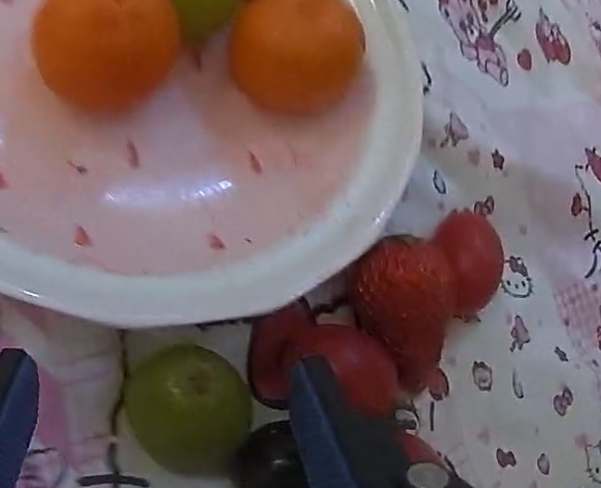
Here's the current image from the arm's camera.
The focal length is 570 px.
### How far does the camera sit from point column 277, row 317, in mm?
169

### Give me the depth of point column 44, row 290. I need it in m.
0.119

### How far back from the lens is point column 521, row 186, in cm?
21.9

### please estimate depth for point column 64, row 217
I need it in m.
0.146

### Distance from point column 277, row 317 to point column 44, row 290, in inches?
2.8

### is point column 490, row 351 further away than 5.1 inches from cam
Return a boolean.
true

